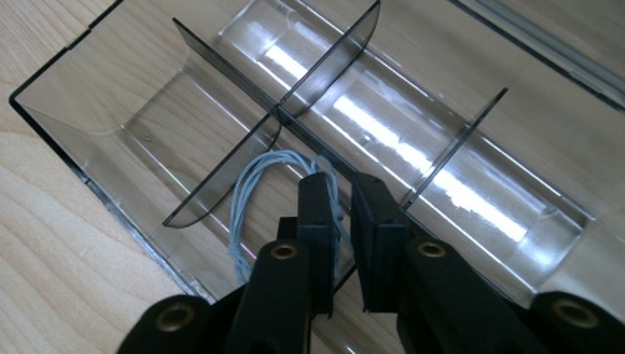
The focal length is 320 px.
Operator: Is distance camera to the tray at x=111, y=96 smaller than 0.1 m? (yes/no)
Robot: No.
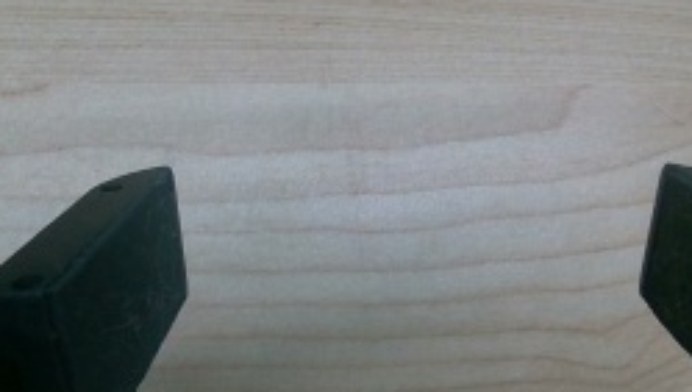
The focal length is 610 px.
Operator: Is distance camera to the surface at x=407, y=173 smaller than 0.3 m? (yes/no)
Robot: Yes.
